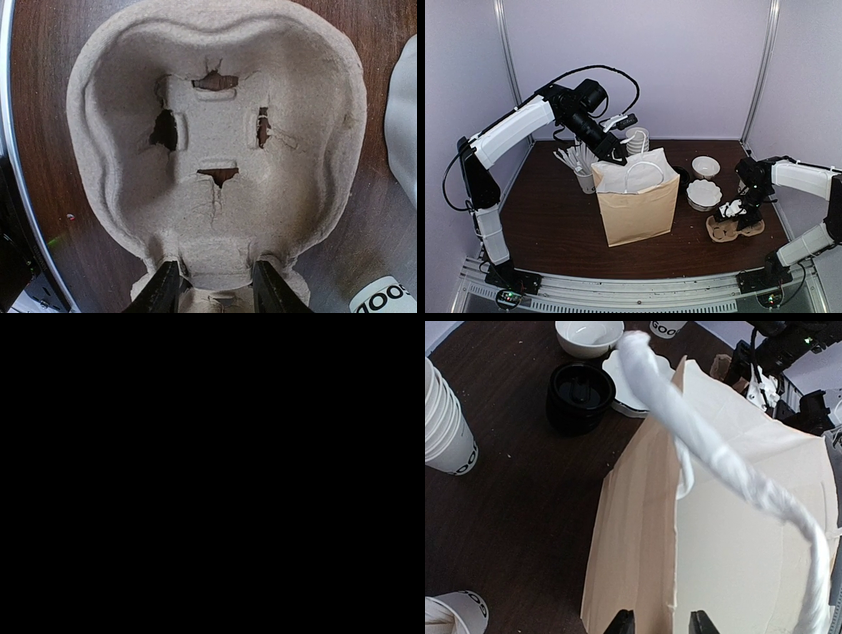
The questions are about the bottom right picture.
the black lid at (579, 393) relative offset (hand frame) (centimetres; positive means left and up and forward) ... [11.1, 9.3, 25.3]
